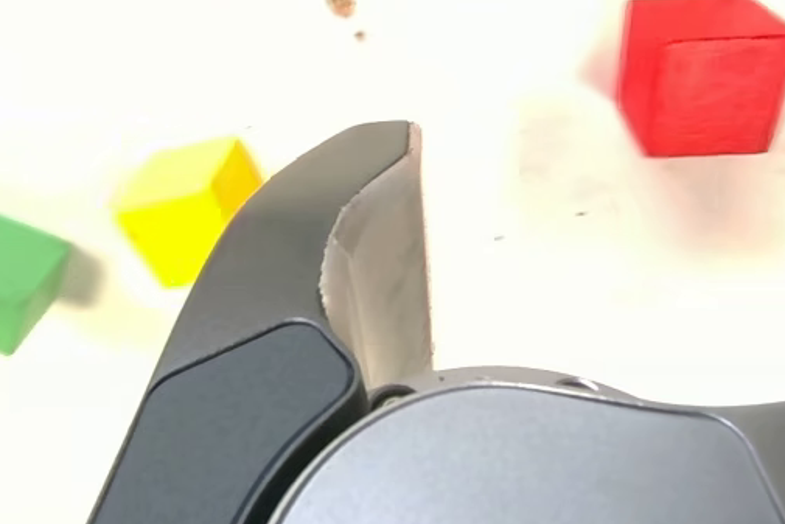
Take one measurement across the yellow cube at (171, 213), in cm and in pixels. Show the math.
Real span ≈ 5.6 cm
Endpoints: (140, 258), (225, 137)
Span in pixels = sqrt((225 - 140)^2 + (258 - 137)^2) = 148 px
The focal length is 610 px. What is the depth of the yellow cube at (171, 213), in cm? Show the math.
Depth = focal length * real span / span in pixels = 610 * 5.6 / 148 = 23.1 cm
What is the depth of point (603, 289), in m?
0.28
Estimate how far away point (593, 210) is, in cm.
25.7
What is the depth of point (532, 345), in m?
0.30
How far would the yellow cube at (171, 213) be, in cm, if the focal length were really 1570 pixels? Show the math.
Depth = focal length * real span / span in pixels = 1570 * 5.6 / 148 = 59.4 cm
